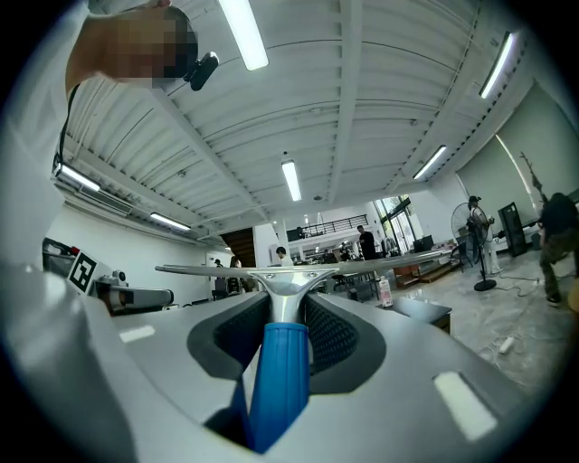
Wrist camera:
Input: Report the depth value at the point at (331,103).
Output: It's roughly 130.5 centimeters from the lens.
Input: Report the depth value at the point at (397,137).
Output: It's roughly 182.8 centimeters from the lens.
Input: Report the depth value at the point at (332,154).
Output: It's roughly 220.5 centimeters from the lens.
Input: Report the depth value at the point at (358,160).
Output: It's roughly 243.5 centimeters from the lens.
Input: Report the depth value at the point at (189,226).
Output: It's roughly 338.0 centimeters from the lens.
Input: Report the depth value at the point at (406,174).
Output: It's roughly 269.8 centimeters from the lens.
